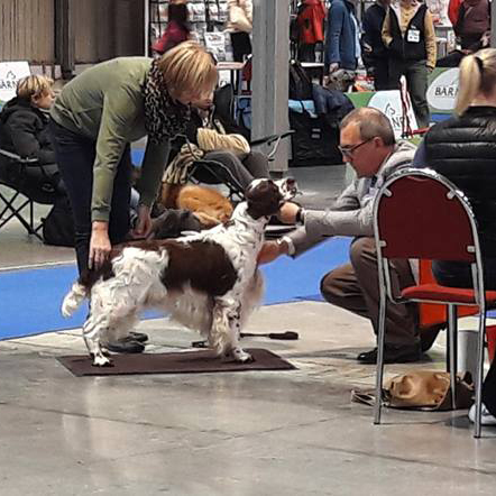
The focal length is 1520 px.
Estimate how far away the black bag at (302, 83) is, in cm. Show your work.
Edges: (297, 62), (297, 100)
Actual span ≈ 36.4 cm
Apparent span = 100 - 62 = 38 px
Depth = focal length · actual span / apparent span = 1520 · 36.4 / 38 = 1456.0 cm
